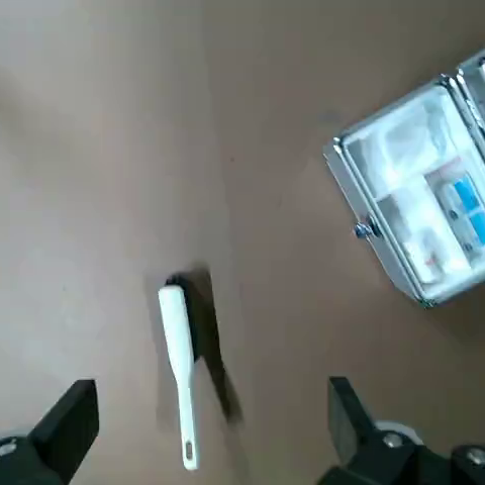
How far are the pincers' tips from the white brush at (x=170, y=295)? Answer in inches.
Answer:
~17.4 inches
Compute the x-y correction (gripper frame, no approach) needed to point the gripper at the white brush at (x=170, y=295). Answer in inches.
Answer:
3.7 inches to the left, 2.8 inches down
